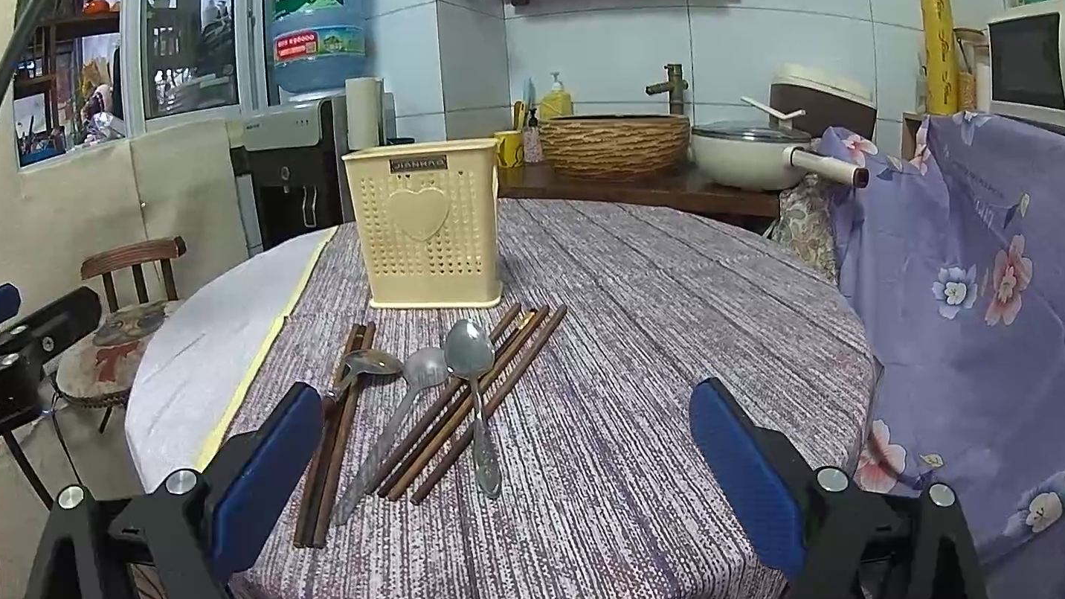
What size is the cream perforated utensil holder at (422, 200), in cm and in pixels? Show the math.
Actual size ≈ 13.4 cm
Edges: (357, 229), (496, 222)
Size in pixels = √((496 - 357)² + (229 - 222)²) = 139 px
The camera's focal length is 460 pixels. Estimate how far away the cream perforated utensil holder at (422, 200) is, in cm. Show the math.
Depth = focal length × actual size / size in pixels = 460 × 13.4 / 139 = 44.3 cm
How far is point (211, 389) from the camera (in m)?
0.306
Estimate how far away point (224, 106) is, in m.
1.057
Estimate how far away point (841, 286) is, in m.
0.688
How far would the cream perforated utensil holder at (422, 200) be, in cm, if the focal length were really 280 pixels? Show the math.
Depth = focal length × actual size / size in pixels = 280 × 13.4 / 139 = 27.0 cm
